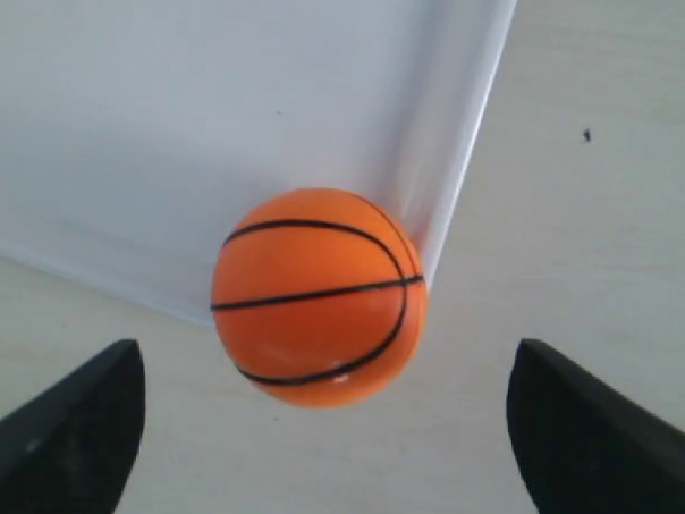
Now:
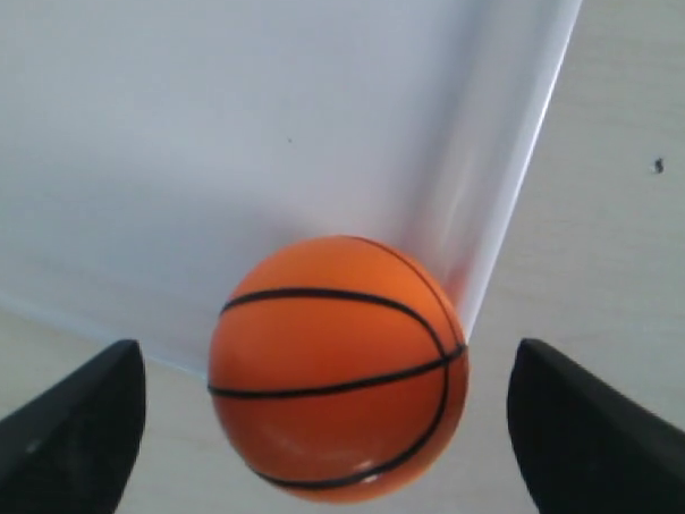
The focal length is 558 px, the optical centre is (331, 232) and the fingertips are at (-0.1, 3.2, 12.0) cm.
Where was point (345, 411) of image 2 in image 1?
[321, 316]
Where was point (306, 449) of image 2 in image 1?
[289, 348]
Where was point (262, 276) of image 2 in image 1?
[259, 213]
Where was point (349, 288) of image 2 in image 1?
[329, 220]
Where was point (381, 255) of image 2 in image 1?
[355, 201]
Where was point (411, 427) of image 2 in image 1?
[374, 332]
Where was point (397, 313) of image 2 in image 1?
[366, 241]
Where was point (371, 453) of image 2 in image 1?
[341, 353]
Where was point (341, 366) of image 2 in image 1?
[320, 279]
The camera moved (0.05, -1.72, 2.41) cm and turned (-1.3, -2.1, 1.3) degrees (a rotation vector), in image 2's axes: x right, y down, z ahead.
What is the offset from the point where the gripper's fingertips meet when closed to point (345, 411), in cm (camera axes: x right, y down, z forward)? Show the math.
In image 1: (321, 316)
Lens distortion: small
Without the rotation = (321, 316) rotated by (1.3, 2.1, -1.3) degrees = (343, 303)
Disparity in y = 303 - 411 = -108 px
Pixels from centre = 303 - 232 = 71 px
Depth = (focal length × move down - pixels from centre × move ahead) / disparity = (558 × (-1.72) - 71 × 2.41) / (-108) = (-959.76 - 171.11) / (-108) = -1130.87 / (-108) = 10.5 cm
Right of the camera = (x - centre x) × depth / focal length = (345 - 331) × 10.5 / 558 = 0.3 cm
Down from the camera = (y - centre y) × depth / focal length = (411 - 232) × 10.5 / 558 = 3.4 cm
From the fingertips = (right, down, depth) - fingertips = (0.3, 3.4, 10.5) - (-0.1, 3.2, 12.0) = (0.4, 0.2, -1.5) cm
Between the fingers? yes
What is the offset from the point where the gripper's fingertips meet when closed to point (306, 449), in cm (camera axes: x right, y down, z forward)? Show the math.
In image 1: (289, 348)
Lens distortion: small
Without the rotation = (289, 348) rotated by (1.3, 2.1, -1.3) degrees = (312, 335)
Disparity in y = 335 - 449 = -114 px
Pixels from centre = 335 - 232 = 103 px
Depth = (focal length × move down - pixels from centre × move ahead) / disparity = (558 × (-1.72) - 103 × 2.41) / (-114) = (-959.76 - 248.23) / (-114) = -1207.99 / (-114) = 10.6 cm
Right of the camera = (x - centre x) × depth / focal length = (306 - 331) × 10.6 / 558 = -0.5 cm
Down from the camera = (y - centre y) × depth / focal length = (449 - 232) × 10.6 / 558 = 4.1 cm
From the fingertips = (right, down, depth) - fingertips = (-0.5, 4.1, 10.6) - (-0.1, 3.2, 12.0) = (-0.4, 0.9, -1.4) cm
Between the fingers? yes
